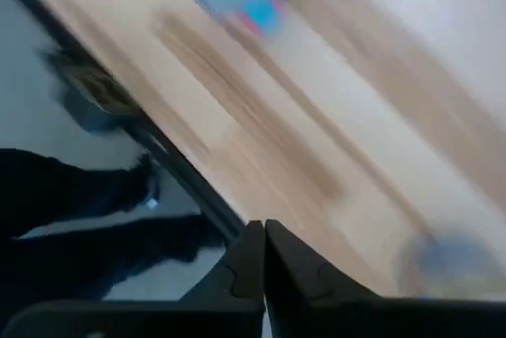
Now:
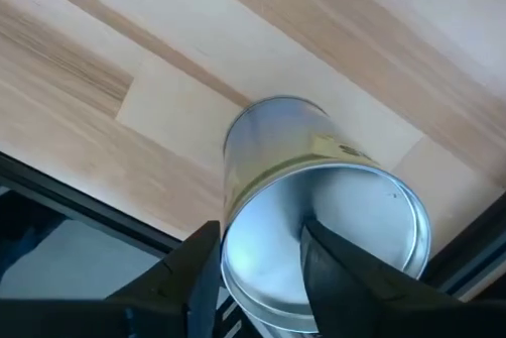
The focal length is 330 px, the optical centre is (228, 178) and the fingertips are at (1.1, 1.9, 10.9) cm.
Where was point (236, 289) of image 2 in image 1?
out of view
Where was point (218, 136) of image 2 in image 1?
[392, 252]
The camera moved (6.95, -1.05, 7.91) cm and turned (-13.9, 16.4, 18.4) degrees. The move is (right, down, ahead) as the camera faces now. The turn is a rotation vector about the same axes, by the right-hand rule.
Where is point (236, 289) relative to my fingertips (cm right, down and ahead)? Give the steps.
Match in image 1: out of view, so can't triangulate
Depth by eye ≈ 11.0 cm
Right of the camera = (x - centre x) * depth / focal length = (236 - 228) * 11.0 / 330 = 0.3 cm
Down from the camera = (y - centre y) * depth / focal length = (289 - 178) * 11.0 / 330 = 3.7 cm
From the fingertips = (right, down, depth) - fingertips = (0.3, 3.7, 11.0) - (1.1, 1.9, 10.9) = (-0.8, 1.8, 0.1) cm
Is that point where the fingertips would close? maybe
